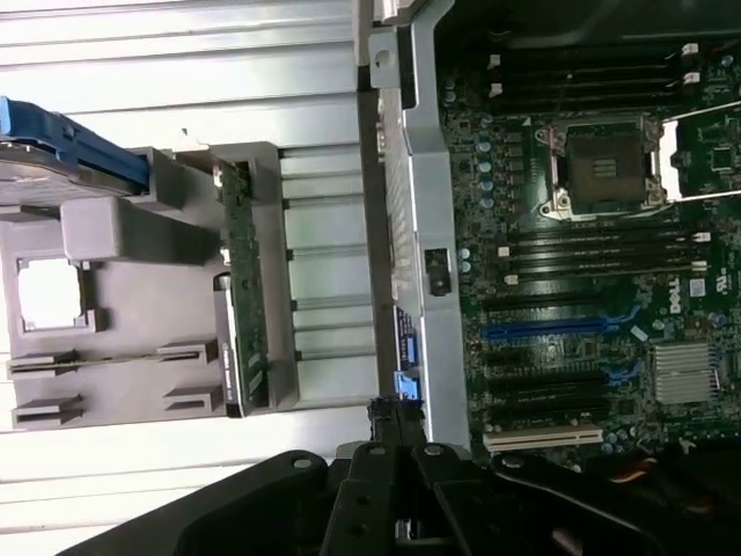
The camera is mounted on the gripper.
would the CPU socket be more than 5.1 cm across
[A] Yes [B] No
=> A
Give me the range from the camera to the finned silver heatsink at (686, 373).
[A] 33.7 cm [B] 18.9 cm
=> A
What's the finned silver heatsink at (686, 373)'s width?
[A] 4.4 cm [B] 7.8 cm
=> A
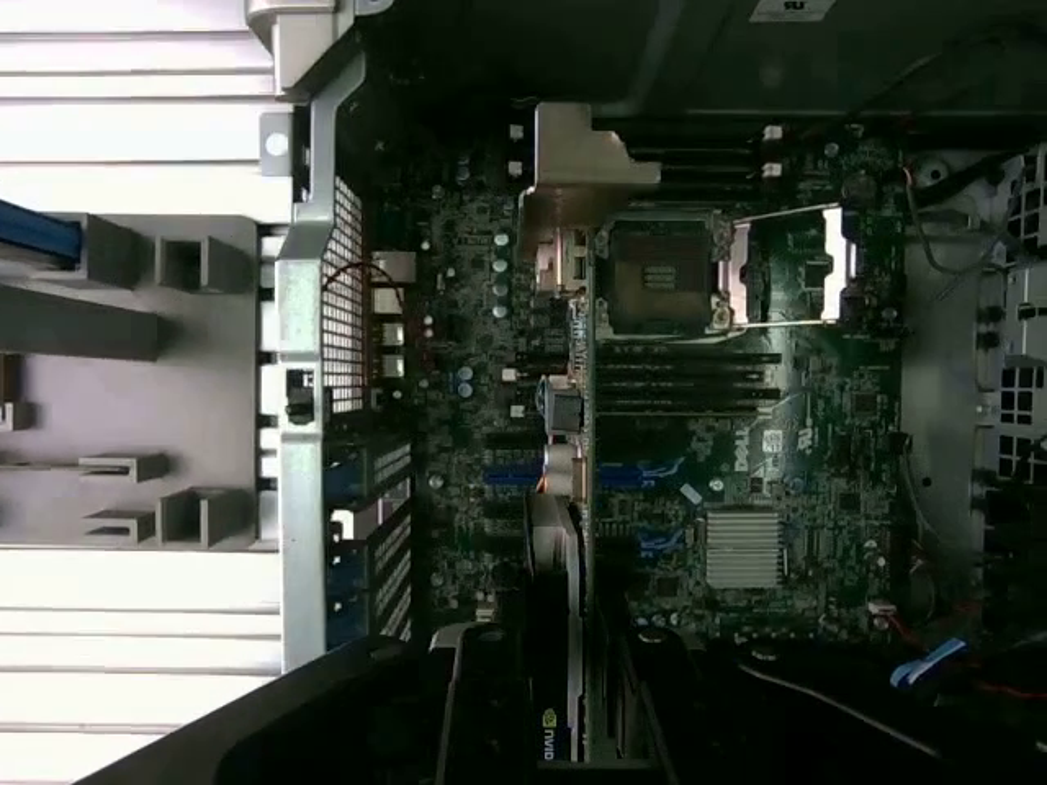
Give me the range from the camera to the finned silver heatsink at (743, 535).
[A] 20.0 cm [B] 37.4 cm
=> B
